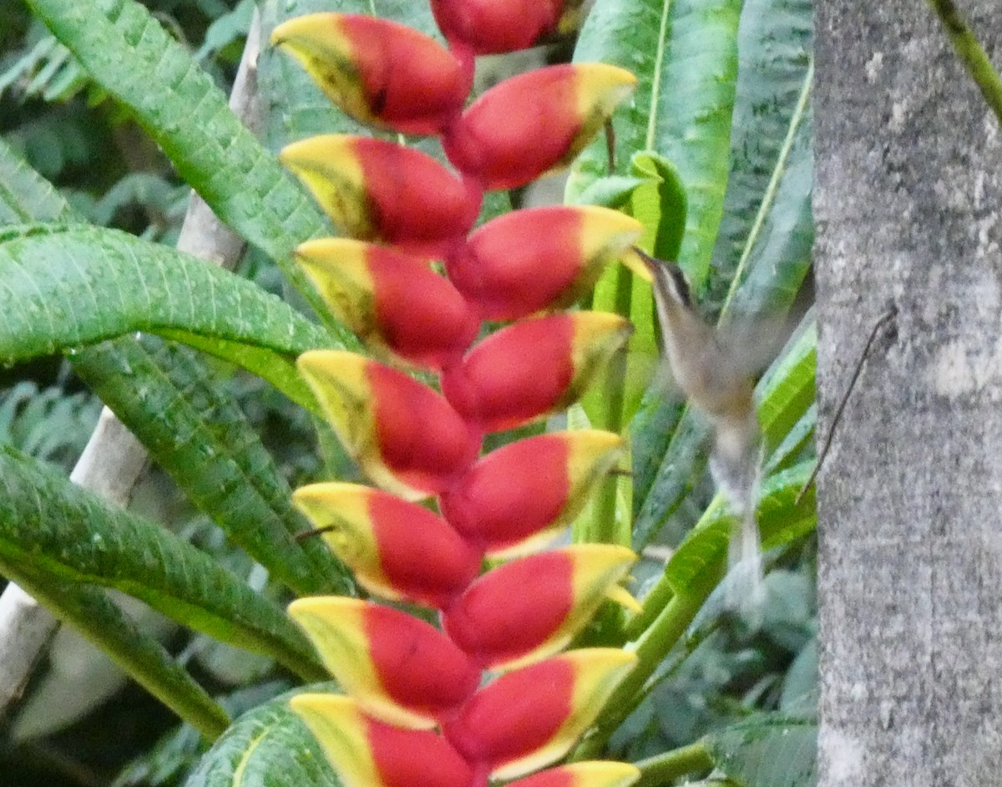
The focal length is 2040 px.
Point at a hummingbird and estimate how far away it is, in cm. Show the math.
Position in the image: (723, 409)
Edge pixels: (675, 265), (760, 596)
Size in the image = sqrt((760 - 675)^2 + (596 - 265)^2) = 342 px
Physical size ≈ 13.5 cm
Distance = focal length * physical size / size in the image = 2040 * 13.5 / 342 = 80.5 cm
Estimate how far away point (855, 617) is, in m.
0.594
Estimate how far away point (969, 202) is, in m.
0.581
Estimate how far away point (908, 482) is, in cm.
58.6
